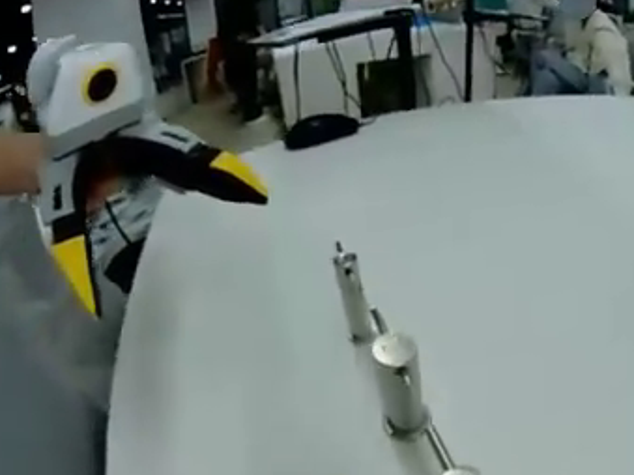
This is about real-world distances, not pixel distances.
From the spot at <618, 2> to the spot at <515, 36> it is 2.18 m.
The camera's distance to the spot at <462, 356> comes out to 0.22 m.
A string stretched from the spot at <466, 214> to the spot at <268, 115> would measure 3.46 m.
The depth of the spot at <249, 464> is 0.20 m.
